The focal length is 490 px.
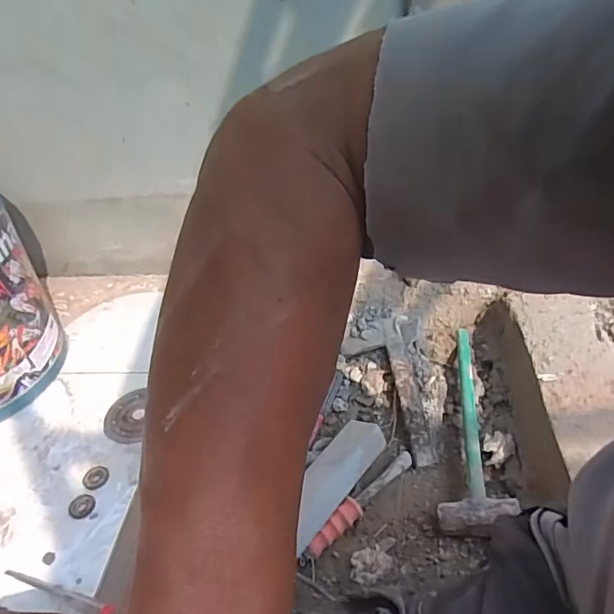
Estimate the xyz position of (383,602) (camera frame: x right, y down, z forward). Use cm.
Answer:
(5.1, 19.7, 32.8)

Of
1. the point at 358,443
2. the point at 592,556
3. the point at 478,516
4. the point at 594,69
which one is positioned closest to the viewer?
the point at 594,69

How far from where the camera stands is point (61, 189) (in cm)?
90.6

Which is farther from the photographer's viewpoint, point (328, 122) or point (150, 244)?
point (150, 244)

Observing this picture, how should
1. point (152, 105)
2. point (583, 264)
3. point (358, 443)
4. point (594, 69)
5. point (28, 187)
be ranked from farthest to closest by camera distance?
1. point (28, 187)
2. point (152, 105)
3. point (358, 443)
4. point (583, 264)
5. point (594, 69)

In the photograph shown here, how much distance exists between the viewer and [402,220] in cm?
18.1

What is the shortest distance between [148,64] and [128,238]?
1.106 feet

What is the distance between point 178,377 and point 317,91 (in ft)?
0.382

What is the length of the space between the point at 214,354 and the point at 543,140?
123mm

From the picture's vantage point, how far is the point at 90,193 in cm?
91.1

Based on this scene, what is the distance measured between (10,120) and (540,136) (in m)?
0.917

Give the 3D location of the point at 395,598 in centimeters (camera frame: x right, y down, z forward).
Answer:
(5.9, 19.6, 33.1)

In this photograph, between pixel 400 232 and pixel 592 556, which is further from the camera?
pixel 592 556

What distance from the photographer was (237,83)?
0.794 m

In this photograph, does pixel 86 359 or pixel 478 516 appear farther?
pixel 86 359

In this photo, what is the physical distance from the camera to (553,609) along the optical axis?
32.5cm

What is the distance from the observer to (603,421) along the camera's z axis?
0.634m

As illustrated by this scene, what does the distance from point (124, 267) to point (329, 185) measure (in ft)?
2.977

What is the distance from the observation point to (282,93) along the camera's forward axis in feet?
0.627

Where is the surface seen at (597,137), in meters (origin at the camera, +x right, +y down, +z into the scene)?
(0.085, -0.049, 0.144)

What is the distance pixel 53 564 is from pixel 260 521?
507 mm

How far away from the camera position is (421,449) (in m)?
0.746

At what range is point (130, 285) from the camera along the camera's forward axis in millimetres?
976
